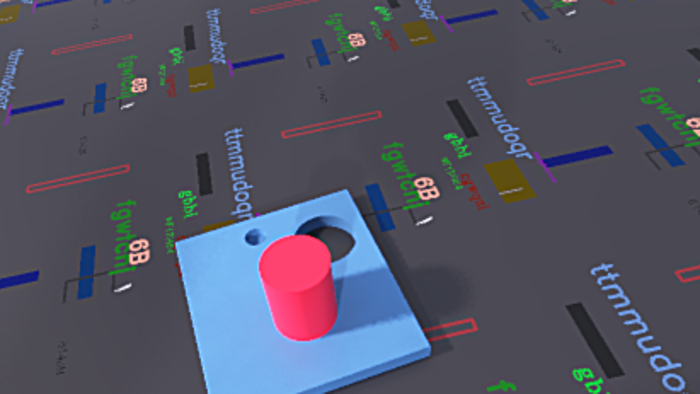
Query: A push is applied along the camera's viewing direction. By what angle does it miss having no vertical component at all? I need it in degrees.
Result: 45
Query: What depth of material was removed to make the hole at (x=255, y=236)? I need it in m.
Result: 0.005
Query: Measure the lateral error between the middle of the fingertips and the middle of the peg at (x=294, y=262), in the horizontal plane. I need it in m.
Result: 0.097
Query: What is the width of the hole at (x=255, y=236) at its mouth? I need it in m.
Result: 0.012
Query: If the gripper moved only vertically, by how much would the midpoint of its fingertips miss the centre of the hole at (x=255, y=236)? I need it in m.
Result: 0.149
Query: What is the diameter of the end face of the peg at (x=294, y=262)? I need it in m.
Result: 0.030
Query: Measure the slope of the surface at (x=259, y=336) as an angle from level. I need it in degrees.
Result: 0
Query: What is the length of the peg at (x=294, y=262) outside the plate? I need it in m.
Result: 0.038
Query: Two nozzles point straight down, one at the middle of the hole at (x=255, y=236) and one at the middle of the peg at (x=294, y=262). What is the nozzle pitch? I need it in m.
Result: 0.056
